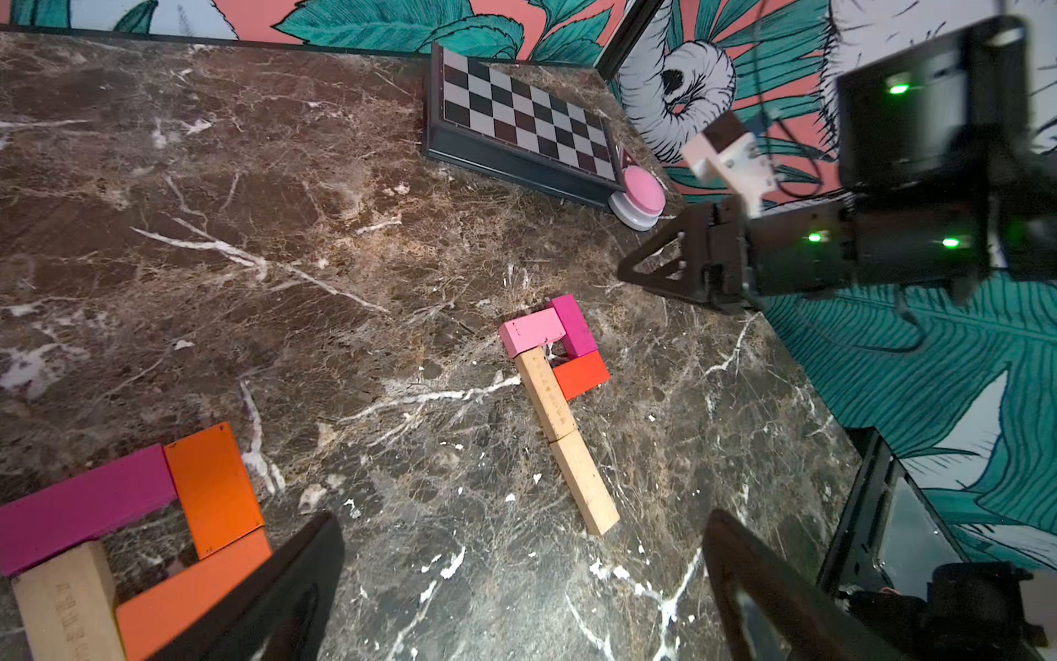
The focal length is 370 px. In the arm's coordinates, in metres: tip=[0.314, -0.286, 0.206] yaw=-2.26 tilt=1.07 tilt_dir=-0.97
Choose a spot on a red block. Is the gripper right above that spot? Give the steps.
Red block: pixel (580, 375)
Where the gripper would land: (392, 546)
Error right in the image ≈ 0.146 m
Error up in the image ≈ 0.129 m
Image right, in the arm's axes = (cos(yaw), sin(yaw)) = (cos(-2.26), sin(-2.26)) = (-0.636, -0.772)
Image up, in the arm's axes = (-sin(yaw), cos(yaw)) = (0.772, -0.636)
Move = error right · image right + error up · image up = 0.146 · (-0.636, -0.772) + 0.129 · (0.772, -0.636) = (0.007, -0.195) m
Target = tip + move = (0.314, -0.286) + (0.007, -0.195) = (0.321, -0.481) m
Distance to move = √(0.007² + (-0.195)²) = 0.195 m
Lined up (within 0.02 m)? 0.195 ≥ 0.02, so no
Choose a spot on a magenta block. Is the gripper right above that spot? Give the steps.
Magenta block: pixel (574, 325)
Where the gripper would land: (392, 546)
Error right in the image ≈ 0.144 m
Error up in the image ≈ 0.179 m
Image right, in the arm's axes = (cos(yaw), sin(yaw)) = (cos(-2.26), sin(-2.26)) = (-0.636, -0.772)
Image up, in the arm's axes = (-sin(yaw), cos(yaw)) = (0.772, -0.636)
Move = error right · image right + error up · image up = 0.144 · (-0.636, -0.772) + 0.179 · (0.772, -0.636) = (0.047, -0.225) m
Target = tip + move = (0.314, -0.286) + (0.047, -0.225) = (0.361, -0.511) m
Distance to move = √(0.047² + (-0.225)²) = 0.230 m
Lined up (within 0.02 m)? 0.230 ≥ 0.02, so no
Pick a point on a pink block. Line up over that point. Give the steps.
Pink block: pixel (532, 335)
Where the gripper would land: (392, 546)
Error right in the image ≈ 0.097 m
Error up in the image ≈ 0.158 m
Image right, in the arm's axes = (cos(yaw), sin(yaw)) = (cos(-2.26), sin(-2.26)) = (-0.636, -0.772)
Image up, in the arm's axes = (-sin(yaw), cos(yaw)) = (0.772, -0.636)
Move = error right · image right + error up · image up = 0.097 · (-0.636, -0.772) + 0.158 · (0.772, -0.636) = (0.060, -0.175) m
Target = tip + move = (0.314, -0.286) + (0.060, -0.175) = (0.374, -0.461) m
Distance to move = √(0.060² + (-0.175)²) = 0.185 m
Lined up before moving (within 0.02 m)? 0.185 ≥ 0.02, so no
